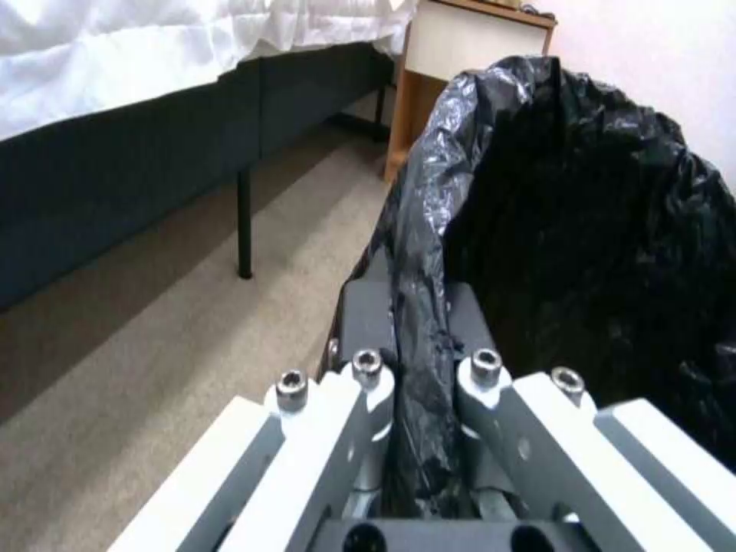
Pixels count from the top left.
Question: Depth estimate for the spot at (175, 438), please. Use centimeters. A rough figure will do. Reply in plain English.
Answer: The spot at (175, 438) appears at a camera distance of 48 cm.

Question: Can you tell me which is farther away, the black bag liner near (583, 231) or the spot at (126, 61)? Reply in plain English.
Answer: Of the black bag liner near (583, 231) and the spot at (126, 61), the one sitting further away is the spot at (126, 61).

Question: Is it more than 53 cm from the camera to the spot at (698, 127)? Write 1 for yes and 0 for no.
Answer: 1

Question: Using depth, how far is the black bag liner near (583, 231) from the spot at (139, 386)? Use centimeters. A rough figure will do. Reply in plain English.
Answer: The actual distance between the black bag liner near (583, 231) and the spot at (139, 386) is close to 56 cm.

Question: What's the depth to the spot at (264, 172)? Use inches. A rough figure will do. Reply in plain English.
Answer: From the lens, the spot at (264, 172) is about 44 in away.

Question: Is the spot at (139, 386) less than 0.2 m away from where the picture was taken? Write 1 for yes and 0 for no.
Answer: 0

